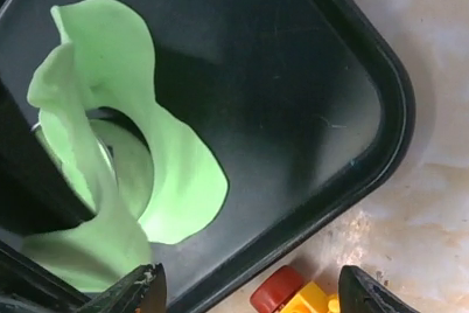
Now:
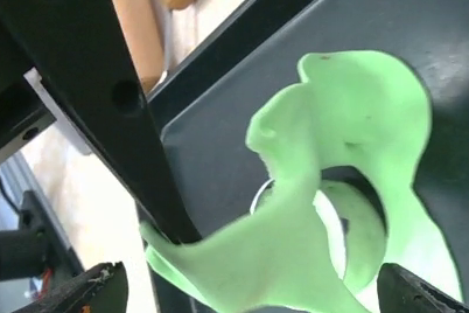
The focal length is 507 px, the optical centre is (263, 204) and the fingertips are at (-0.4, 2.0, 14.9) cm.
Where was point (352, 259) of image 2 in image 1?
[125, 175]
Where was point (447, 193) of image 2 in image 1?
[183, 92]
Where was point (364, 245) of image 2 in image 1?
[132, 161]
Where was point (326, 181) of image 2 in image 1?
[90, 121]
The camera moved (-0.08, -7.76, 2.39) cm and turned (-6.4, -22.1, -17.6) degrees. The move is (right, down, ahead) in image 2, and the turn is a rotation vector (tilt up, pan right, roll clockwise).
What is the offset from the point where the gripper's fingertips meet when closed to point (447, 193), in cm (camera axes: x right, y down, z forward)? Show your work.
Match in image 1: (183, 92)
Lens distortion: small
Corrected for the turn = (183, 92) rotated by (6.4, 22.1, 17.6) degrees = (429, 38)
Parallax in y = 38 − 193 = -155 px
Pixels from centre = 38 − 204 = -166 px
Depth = (focal length × move down − pixels from centre × move ahead) / parallax = (507 × (-7.76) − (-166) × 2.39) / (-155) = (-3934.32 − (-396.74)) / (-155) = -3537.58 / (-155) = 22.8 cm
Right of the camera = (x − centre x) × depth / focal length = (447 − 263) × 22.8 / 507 = 8.3 cm
Down from the camera = (y − centre y) × depth / focal length = (193 − 204) × 22.8 / 507 = -0.5 cm
From the fingertips = (right, down, depth) − fingertips = (8.3, -0.5, 22.8) − (-0.4, 2.0, 14.9) = (8.7, -2.5, 7.9) cm
Between the fingers? no
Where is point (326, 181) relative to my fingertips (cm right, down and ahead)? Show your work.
Match in image 1: (90, 121)
Lens distortion: small
Corrected for the turn = (90, 121) rotated by (6.4, 22.1, 17.6) degrees = (328, 48)
Parallax in y = 48 − 181 = -133 px
Pixels from centre = 48 − 204 = -156 px
Depth = (focal length × move down − pixels from centre × move ahead) / parallax = (507 × (-7.76) − (-156) × 2.39) / (-133) = (-3934.32 − (-372.84)) / (-133) = -3561.48 / (-133) = 26.8 cm
Right of the camera = (x − centre x) × depth / focal length = (326 − 263) × 26.8 / 507 = 3.3 cm
Down from the camera = (y − centre y) × depth / focal length = (181 − 204) × 26.8 / 507 = -1.2 cm
From the fingertips = (right, down, depth) − fingertips = (3.3, -1.2, 26.8) − (-0.4, 2.0, 14.9) = (3.7, -3.2, 11.9) cm
Between the fingers? no
